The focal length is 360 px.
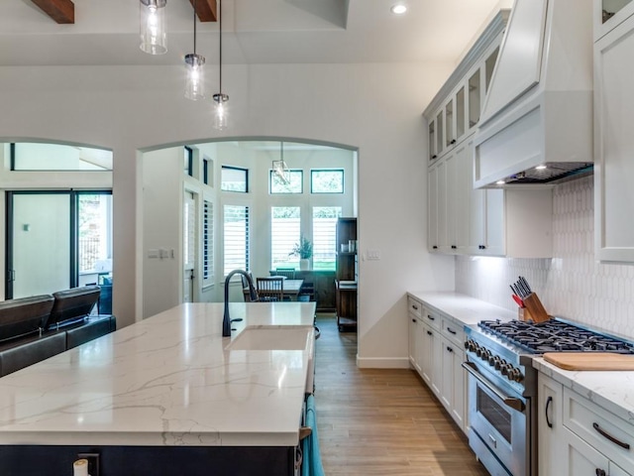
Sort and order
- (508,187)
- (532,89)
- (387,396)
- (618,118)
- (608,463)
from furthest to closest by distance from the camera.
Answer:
1. (387,396)
2. (508,187)
3. (532,89)
4. (618,118)
5. (608,463)

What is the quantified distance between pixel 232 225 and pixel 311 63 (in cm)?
451

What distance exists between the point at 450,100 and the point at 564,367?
269 cm

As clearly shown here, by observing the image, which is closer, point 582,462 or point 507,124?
point 582,462

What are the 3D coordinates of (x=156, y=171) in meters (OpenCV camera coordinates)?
(-2.50, -1.04, 5.67)

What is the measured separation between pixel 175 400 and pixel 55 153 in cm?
684

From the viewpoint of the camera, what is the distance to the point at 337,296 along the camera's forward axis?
6746 mm

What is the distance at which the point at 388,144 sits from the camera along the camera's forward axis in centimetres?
429

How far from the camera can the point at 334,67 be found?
4273 millimetres

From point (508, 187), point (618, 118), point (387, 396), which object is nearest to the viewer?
point (618, 118)

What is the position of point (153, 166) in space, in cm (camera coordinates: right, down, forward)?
(-255, -112, 566)

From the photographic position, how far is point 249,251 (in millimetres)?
8266

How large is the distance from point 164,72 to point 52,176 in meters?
3.53

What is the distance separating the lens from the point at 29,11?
369 centimetres

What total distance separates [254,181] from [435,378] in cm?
629

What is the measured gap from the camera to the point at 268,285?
6004 mm

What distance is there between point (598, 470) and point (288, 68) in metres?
4.30

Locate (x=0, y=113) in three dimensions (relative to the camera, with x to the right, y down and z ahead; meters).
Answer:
(-3.74, -1.47, 4.30)

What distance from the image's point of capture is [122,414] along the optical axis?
1.07m

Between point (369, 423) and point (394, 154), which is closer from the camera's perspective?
point (369, 423)

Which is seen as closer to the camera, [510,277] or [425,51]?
[510,277]

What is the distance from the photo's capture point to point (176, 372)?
4.67 ft

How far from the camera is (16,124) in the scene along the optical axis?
429 centimetres
